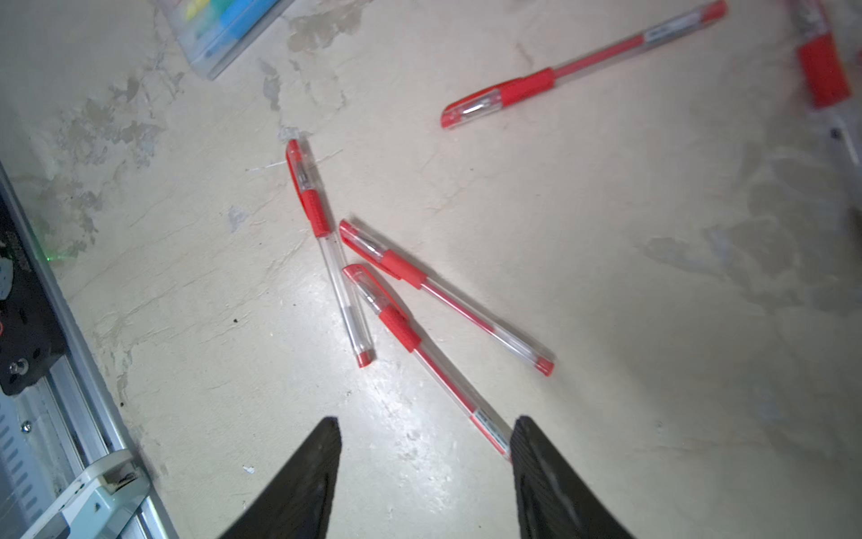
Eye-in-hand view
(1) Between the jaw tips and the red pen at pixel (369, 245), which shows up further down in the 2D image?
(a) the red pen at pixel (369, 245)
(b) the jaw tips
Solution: (b)
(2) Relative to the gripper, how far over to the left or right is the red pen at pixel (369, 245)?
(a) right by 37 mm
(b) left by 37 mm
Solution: (b)
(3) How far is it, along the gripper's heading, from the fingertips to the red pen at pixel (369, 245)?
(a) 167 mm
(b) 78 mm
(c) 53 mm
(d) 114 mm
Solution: (d)
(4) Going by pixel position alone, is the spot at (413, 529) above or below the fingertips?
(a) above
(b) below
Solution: (b)
